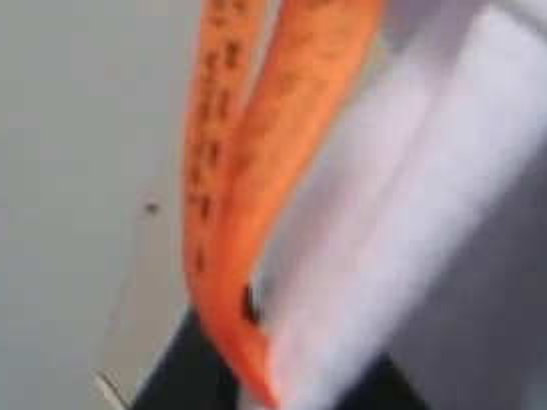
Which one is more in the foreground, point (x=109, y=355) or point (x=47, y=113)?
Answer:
Point (x=47, y=113).
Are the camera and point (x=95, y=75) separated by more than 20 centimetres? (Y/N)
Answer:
Y.
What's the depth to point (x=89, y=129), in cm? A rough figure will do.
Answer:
Roughly 53 centimetres.
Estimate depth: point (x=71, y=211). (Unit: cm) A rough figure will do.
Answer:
Roughly 55 centimetres.
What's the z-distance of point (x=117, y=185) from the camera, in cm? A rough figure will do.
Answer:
Roughly 56 centimetres.
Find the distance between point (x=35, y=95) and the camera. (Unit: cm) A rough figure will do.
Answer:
Roughly 51 centimetres.
